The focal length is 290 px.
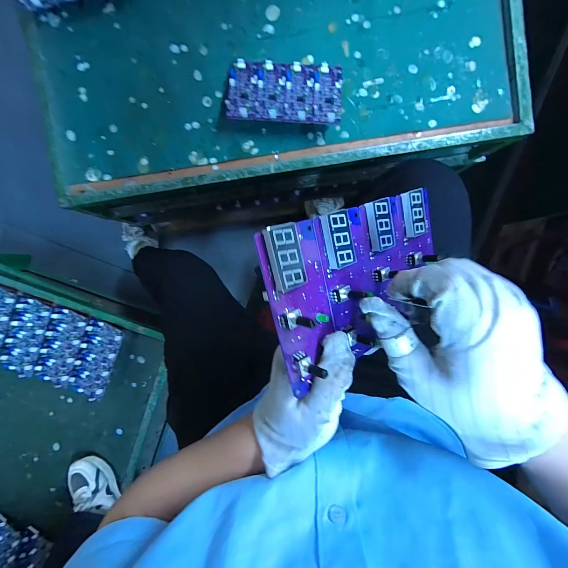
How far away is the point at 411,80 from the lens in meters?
0.527

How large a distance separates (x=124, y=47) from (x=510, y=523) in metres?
0.805

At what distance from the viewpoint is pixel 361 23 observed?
1.710 ft

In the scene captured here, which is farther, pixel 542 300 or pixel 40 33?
pixel 542 300

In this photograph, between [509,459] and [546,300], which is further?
[546,300]

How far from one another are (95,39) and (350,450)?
30.38 inches

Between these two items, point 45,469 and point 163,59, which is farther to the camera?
point 45,469

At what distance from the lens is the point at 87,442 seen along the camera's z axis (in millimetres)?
829

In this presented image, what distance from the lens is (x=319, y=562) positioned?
0.591ft

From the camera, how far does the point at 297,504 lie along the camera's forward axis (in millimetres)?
210

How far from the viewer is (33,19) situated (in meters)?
0.538

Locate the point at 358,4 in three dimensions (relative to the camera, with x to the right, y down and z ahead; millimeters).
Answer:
(132, -496, 522)

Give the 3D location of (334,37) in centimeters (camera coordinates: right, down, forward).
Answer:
(9.0, -43.9, 52.4)

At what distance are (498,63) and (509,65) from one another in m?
0.017

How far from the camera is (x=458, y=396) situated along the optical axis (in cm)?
16.7

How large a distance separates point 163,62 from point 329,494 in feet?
2.252

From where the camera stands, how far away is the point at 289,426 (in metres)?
0.214

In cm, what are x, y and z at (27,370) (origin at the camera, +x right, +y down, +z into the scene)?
(-68.5, 23.0, 78.5)

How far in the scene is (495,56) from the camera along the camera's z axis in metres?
0.520

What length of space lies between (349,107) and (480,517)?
581 mm

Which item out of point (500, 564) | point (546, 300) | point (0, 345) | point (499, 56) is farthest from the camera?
point (0, 345)

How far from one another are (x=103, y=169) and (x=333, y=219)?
0.552m

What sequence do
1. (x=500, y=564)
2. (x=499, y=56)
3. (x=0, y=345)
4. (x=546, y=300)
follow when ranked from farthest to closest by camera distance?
(x=0, y=345) → (x=546, y=300) → (x=499, y=56) → (x=500, y=564)
